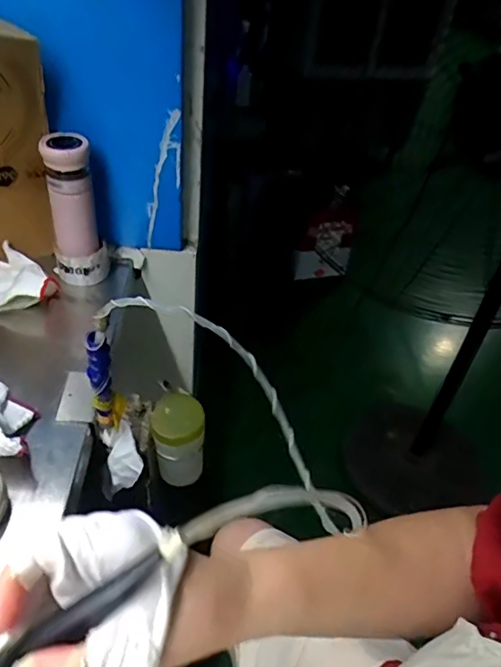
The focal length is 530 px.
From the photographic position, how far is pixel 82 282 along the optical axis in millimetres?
893

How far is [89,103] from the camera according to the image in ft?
2.685

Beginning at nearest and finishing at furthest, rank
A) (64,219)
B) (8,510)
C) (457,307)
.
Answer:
(8,510)
(64,219)
(457,307)

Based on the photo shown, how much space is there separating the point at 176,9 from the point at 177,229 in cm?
34.3

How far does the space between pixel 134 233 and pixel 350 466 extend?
88.8 centimetres

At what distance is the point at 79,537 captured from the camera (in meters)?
0.259

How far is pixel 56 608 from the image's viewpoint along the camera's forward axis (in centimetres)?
26.6

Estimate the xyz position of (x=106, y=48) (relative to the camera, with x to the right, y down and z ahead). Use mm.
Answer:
(-210, -414, 767)

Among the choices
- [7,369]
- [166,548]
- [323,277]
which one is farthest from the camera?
[323,277]

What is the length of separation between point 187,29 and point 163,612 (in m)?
0.769

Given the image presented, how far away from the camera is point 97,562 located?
10.07 inches

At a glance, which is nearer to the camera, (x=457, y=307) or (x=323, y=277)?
(x=457, y=307)

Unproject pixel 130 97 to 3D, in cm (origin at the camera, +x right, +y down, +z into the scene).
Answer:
(-18.3, -36.1, 80.5)

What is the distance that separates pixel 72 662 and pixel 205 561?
0.252ft

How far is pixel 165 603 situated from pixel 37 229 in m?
0.773

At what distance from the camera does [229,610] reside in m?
0.275

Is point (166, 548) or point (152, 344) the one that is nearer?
point (166, 548)

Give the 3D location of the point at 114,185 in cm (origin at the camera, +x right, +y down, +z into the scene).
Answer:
(-23.1, -25.1, 89.6)

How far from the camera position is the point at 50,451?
25.42 inches

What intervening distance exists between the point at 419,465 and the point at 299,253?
45.58 inches

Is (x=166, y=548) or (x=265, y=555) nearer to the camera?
(x=166, y=548)

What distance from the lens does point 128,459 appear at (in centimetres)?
70.0

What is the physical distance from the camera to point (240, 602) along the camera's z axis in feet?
0.922
